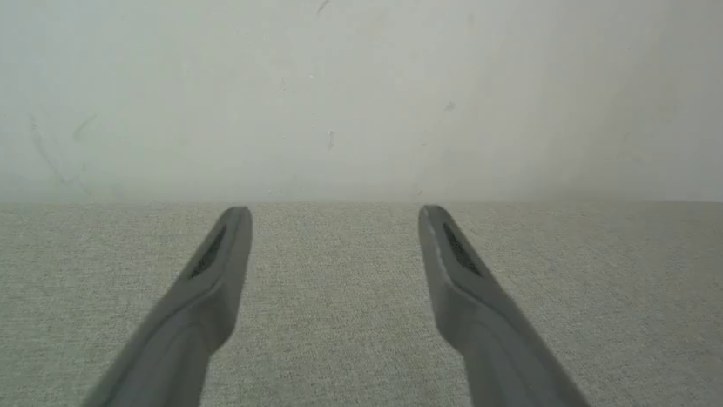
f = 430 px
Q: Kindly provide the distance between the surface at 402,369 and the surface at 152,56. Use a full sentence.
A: The Euclidean distance from the surface at 402,369 to the surface at 152,56 measures 311 millimeters.
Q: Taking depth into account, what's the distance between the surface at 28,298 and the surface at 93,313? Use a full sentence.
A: Taking depth into account, the surface at 28,298 and the surface at 93,313 are 34 millimeters apart.
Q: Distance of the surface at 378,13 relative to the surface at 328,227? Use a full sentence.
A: A string stretched from the surface at 328,227 to the surface at 378,13 would measure 203 millimeters.
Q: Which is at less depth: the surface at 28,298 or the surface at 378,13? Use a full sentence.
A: Checking the surface at 28,298 against the surface at 378,13, the one with less depth is the surface at 28,298.
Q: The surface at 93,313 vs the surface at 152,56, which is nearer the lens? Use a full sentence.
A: Of the surface at 93,313 and the surface at 152,56, the camera is closer to the surface at 93,313.
